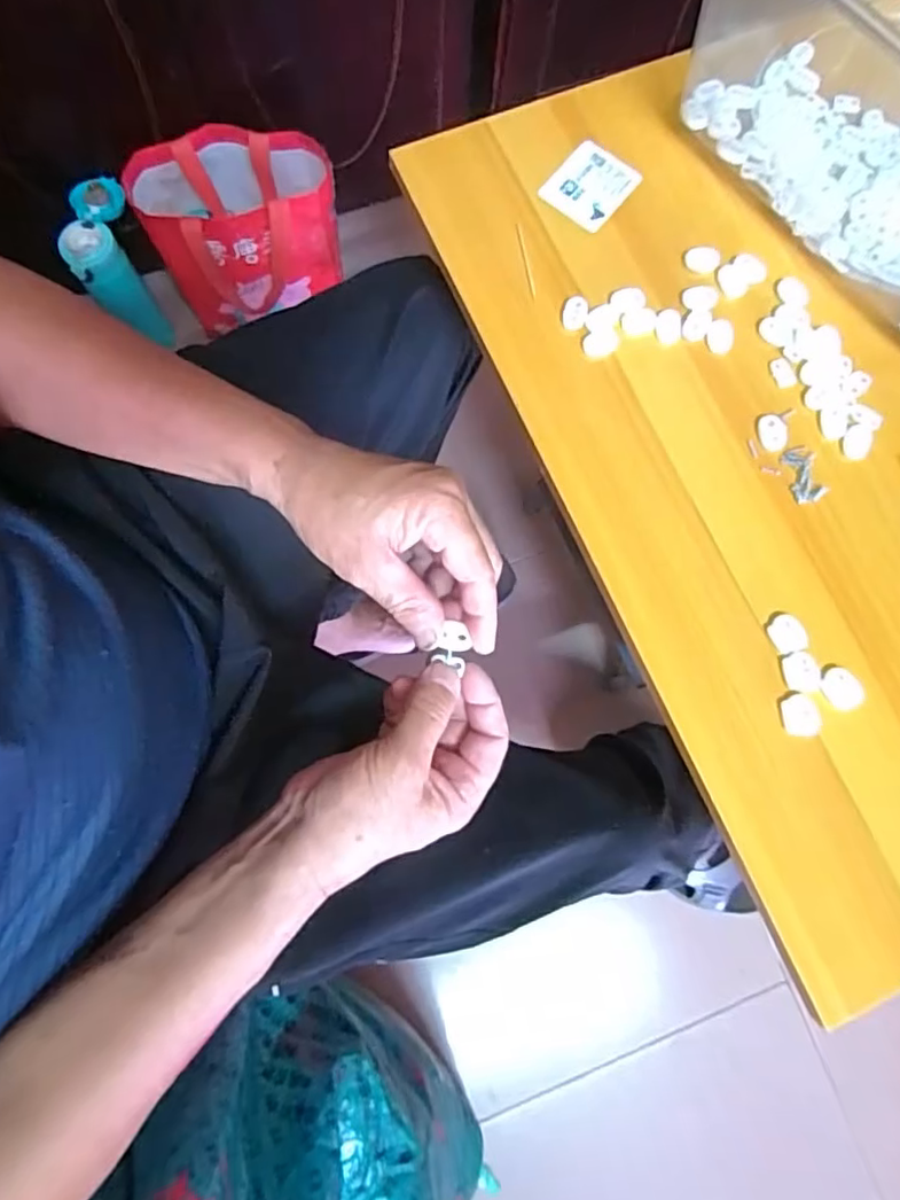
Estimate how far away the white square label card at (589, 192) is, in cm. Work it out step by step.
Endpoints: (615, 156), (563, 217)
Actual size ≈ 5.7 cm
Apparent size = √((615 − 563)² + (217 − 156)²) = 80 px
Focal length ≈ 670 px
Depth = focal length × actual size ÷ apparent size = 670 × 5.7 ÷ 80 = 47.7 cm
